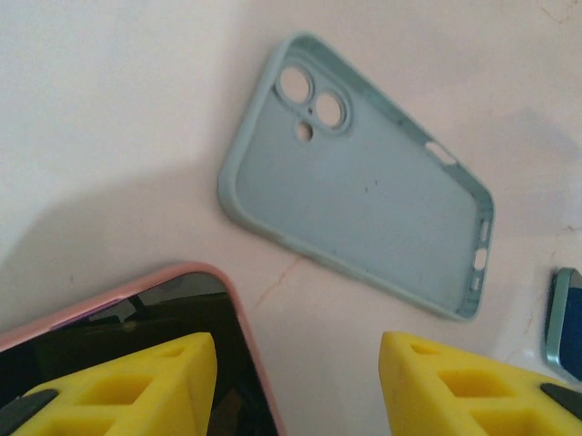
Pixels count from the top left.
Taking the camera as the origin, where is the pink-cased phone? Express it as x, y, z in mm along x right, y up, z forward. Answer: -61, -27, 80
